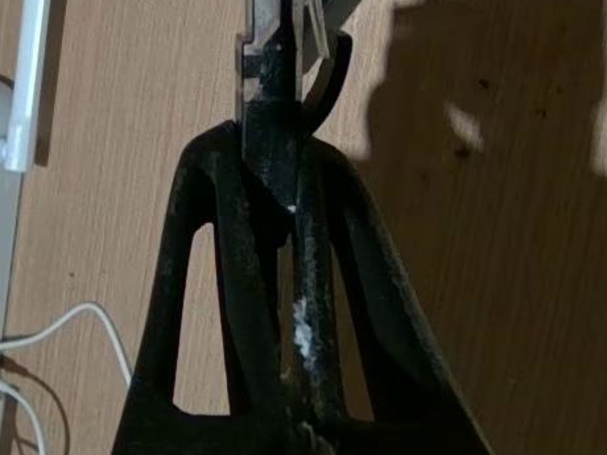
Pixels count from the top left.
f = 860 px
**The surface at x=432, y=194: more than 0.16 m from the lens or not? Format: JSON**
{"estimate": true}

**The surface at x=488, y=346: more than 0.2 m from the lens or not? Format: JSON**
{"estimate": true}

**The surface at x=539, y=420: more than 0.7 m from the lens or not? Format: JSON**
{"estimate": false}

**The surface at x=565, y=195: more than 0.13 m from the lens or not? Format: JSON**
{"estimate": true}

**The surface at x=503, y=108: more than 0.7 m from the lens or not? Format: JSON**
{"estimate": false}

